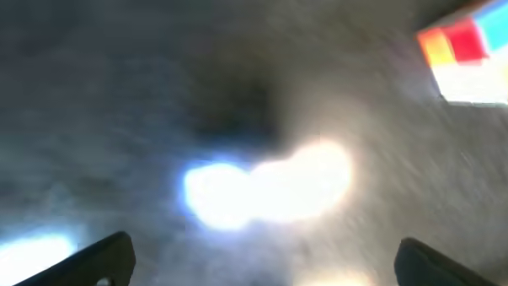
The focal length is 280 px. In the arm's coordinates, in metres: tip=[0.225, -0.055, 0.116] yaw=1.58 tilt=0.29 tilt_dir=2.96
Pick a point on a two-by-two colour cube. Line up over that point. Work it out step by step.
Two-by-two colour cube: at (478, 43)
Going straight down, the gripper lands at: (258, 165)
Gap right in the image: about 0.120 m
Gap up in the image: about 0.083 m
Image right, in the arm's axes = (cos(yaw), sin(yaw)) = (cos(1.58), sin(1.58)) = (-0.009, 1.000)
Image up, in the arm's axes = (-sin(yaw), cos(yaw)) = (-1.000, -0.009)
Move = gap right * image right + gap up * image up = 0.120 * (-0.009, 1.000) + 0.083 * (-1.000, -0.009) = (-0.084, 0.119) m
Target = tip + move = (0.225, -0.055) + (-0.084, 0.119) = (0.141, 0.064) m
Distance to move = sqrt((-0.084)^2 + 0.119^2) = 0.146 m
Lined up to begin with (within 0.02 m)? 0.146 >= 0.02, so no
